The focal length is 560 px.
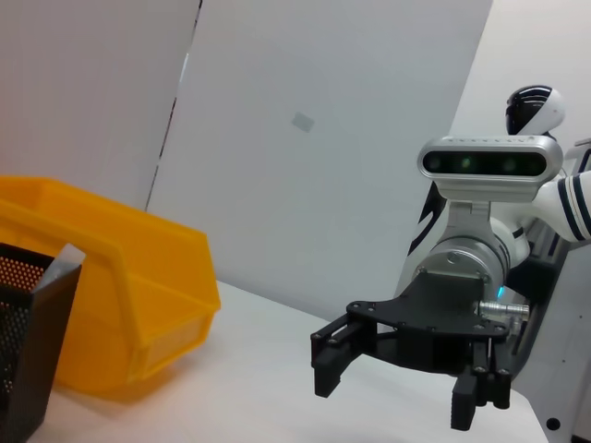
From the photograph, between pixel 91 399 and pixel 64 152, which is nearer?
pixel 91 399

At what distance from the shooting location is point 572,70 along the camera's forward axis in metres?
2.242

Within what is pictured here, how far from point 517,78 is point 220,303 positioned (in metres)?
2.127

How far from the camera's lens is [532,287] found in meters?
1.819

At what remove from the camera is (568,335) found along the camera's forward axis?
179.3 cm

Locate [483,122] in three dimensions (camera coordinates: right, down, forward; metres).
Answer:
(0.803, -0.420, 2.346)

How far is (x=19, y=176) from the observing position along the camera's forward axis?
1.747ft

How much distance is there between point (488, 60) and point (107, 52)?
6.523ft

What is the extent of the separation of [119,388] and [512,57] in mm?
2250

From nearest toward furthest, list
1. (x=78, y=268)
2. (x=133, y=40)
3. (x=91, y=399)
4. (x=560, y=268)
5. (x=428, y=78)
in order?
(x=78, y=268) < (x=91, y=399) < (x=133, y=40) < (x=428, y=78) < (x=560, y=268)

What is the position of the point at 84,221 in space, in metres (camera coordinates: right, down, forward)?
(-0.198, -0.001, 0.547)

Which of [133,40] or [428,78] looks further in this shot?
[428,78]

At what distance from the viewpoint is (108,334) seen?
404 mm

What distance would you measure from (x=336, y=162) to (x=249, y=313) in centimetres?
25.3

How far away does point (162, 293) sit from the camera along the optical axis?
52.4cm

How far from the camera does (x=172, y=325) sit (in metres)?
0.441

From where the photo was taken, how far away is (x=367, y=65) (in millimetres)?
797

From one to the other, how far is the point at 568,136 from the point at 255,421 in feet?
7.264

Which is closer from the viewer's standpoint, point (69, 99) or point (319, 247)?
point (69, 99)

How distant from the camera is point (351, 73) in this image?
802 mm

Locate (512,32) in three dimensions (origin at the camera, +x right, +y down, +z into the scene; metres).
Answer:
(0.893, -0.764, 2.271)

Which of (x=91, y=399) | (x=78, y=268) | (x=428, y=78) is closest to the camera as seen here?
(x=78, y=268)

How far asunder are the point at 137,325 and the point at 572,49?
2335 mm
